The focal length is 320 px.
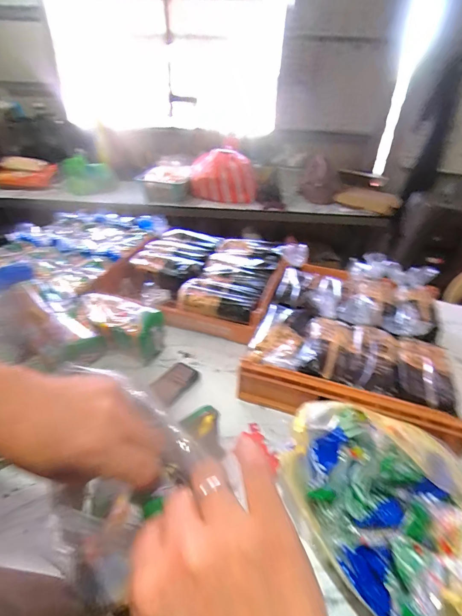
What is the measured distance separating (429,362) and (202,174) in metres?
1.960

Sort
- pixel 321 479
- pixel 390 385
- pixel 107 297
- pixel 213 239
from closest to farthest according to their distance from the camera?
pixel 321 479
pixel 390 385
pixel 107 297
pixel 213 239

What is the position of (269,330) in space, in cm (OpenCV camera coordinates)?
(9.8, 5.6, 82.6)

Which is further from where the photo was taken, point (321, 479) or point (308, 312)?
point (308, 312)

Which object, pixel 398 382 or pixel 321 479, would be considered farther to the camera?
pixel 398 382

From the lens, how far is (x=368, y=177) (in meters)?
2.565

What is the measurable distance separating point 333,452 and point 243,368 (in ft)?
0.884

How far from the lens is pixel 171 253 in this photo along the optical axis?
3.929 feet

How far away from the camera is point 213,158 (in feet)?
7.406

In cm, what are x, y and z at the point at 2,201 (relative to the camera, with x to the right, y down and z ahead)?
(-156.0, -72.8, 219.9)

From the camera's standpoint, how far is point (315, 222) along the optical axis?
2297mm

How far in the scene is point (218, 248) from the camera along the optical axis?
1.235 meters

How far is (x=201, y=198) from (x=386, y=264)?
5.231 ft

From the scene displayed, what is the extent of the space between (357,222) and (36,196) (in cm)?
229.7

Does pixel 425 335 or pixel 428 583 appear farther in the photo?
pixel 425 335

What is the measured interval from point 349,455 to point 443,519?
15.8 cm

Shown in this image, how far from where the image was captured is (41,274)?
1.021 meters

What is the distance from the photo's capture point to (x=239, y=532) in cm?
14.3

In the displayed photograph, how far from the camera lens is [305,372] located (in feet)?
2.270

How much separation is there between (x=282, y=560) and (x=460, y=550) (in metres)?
0.387

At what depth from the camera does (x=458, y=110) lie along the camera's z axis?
2.097 metres

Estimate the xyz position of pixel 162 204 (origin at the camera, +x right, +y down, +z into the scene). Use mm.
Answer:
(-449, -683, 2123)

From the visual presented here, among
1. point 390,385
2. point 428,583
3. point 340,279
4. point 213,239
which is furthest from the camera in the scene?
point 213,239
